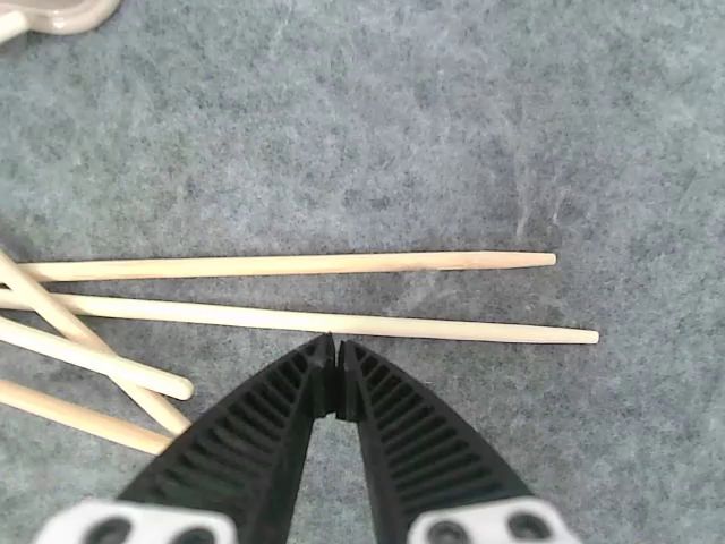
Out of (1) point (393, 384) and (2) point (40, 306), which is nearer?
(1) point (393, 384)

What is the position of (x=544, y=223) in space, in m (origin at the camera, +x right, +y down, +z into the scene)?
(0.055, -0.016, 0.164)

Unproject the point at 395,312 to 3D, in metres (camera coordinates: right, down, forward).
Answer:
(0.007, 0.012, 0.158)

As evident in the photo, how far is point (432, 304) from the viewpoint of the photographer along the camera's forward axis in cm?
15.9

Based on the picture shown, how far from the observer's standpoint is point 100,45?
0.509ft

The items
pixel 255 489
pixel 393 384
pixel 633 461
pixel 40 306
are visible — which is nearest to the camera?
pixel 255 489

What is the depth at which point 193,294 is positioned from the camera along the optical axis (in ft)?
0.503

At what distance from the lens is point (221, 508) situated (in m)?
0.079

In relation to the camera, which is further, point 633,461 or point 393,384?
point 633,461

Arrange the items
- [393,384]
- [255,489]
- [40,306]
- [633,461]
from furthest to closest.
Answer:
[633,461] → [40,306] → [393,384] → [255,489]

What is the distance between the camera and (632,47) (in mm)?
171

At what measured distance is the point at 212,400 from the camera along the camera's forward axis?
151 millimetres

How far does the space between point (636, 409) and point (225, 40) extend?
173 millimetres

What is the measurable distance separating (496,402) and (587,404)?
29 mm

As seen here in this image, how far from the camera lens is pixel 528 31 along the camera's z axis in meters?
0.168

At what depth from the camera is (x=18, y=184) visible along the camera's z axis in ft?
0.493

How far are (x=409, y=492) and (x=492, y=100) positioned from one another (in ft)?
0.416

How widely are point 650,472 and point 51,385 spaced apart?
0.599ft

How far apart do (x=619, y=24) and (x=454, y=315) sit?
0.113m

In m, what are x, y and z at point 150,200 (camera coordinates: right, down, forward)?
(-0.067, -0.022, 0.154)

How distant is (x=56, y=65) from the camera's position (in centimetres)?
15.3

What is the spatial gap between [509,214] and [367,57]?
0.067 metres

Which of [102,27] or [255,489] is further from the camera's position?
[102,27]
